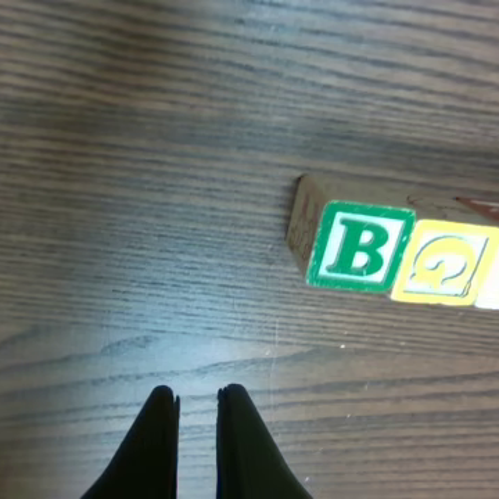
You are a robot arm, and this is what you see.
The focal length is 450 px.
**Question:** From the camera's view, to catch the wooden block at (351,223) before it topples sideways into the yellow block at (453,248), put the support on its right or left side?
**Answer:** right

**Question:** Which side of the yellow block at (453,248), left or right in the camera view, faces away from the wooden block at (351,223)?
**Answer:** right

